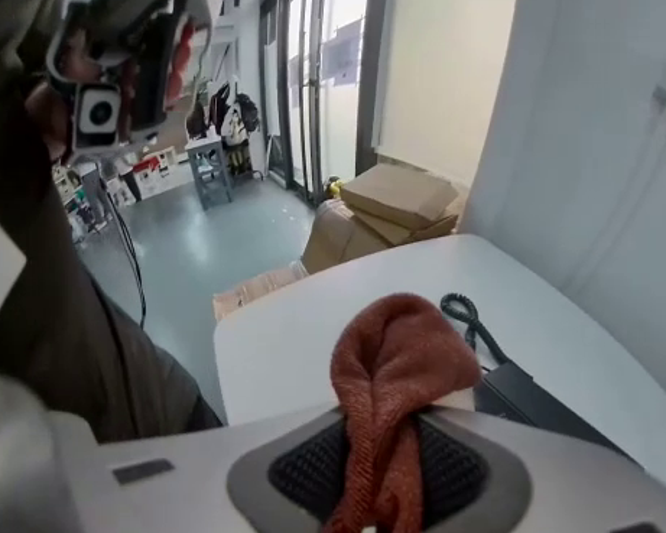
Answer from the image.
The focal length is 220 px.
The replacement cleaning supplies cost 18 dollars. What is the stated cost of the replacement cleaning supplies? 18 dollars
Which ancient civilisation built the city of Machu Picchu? The Inca civilisation
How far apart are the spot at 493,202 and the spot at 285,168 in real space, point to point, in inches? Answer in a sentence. The estimated distance from the spot at 285,168 to the spot at 493,202 is 105.7 in.
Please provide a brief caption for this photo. Gripper with cloth beside white table
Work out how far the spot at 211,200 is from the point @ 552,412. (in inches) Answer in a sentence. From the spot at 211,200 to the point @ 552,412 it is 133.8 in.
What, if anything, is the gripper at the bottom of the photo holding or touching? A reddish-brown cloth
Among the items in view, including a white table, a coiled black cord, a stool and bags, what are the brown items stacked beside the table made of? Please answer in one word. Cardboard
